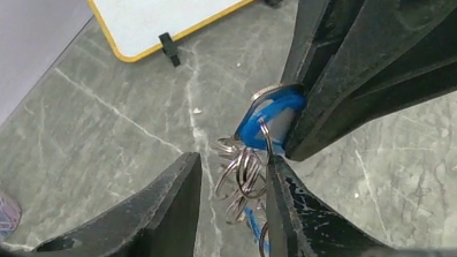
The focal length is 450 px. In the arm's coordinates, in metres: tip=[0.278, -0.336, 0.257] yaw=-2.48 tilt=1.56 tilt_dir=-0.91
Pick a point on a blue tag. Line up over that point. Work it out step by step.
Blue tag: pixel (276, 107)
Where the gripper would land: (254, 168)
Error right in the picture ≈ 0.014 m
Error up in the picture ≈ 0.002 m
Picture right, in the arm's axes = (cos(yaw), sin(yaw)) = (cos(-2.48), sin(-2.48)) = (-0.789, -0.614)
Picture up, in the arm's axes = (-sin(yaw), cos(yaw)) = (0.614, -0.789)
Move = error right · picture right + error up · picture up = 0.014 · (-0.789, -0.614) + 0.002 · (0.614, -0.789) = (-0.010, -0.010) m
Target = tip + move = (0.278, -0.336) + (-0.010, -0.010) = (0.268, -0.346) m
Distance to move = √((-0.010)² + (-0.010)²) = 0.014 m
Already lined up (within 0.02 m)? 0.014 < 0.02, so yes
